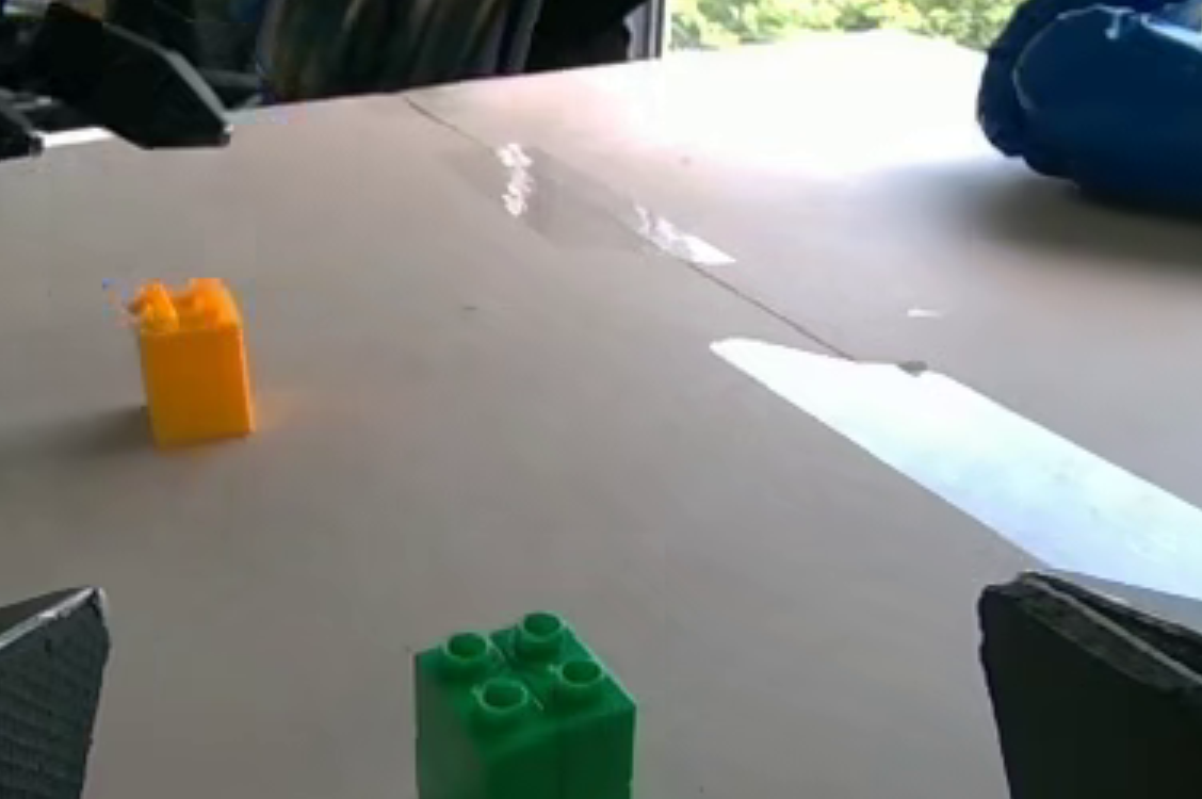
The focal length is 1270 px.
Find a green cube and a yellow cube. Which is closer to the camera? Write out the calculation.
Green cube: at (529, 723), depth ≈ 21.8 cm
Yellow cube: at (193, 340), depth ≈ 37.0 cm
Depths: 21.8 < 37.0
Closer: green cube
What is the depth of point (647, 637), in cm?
29.4
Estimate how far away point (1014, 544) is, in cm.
32.1
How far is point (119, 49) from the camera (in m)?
0.386
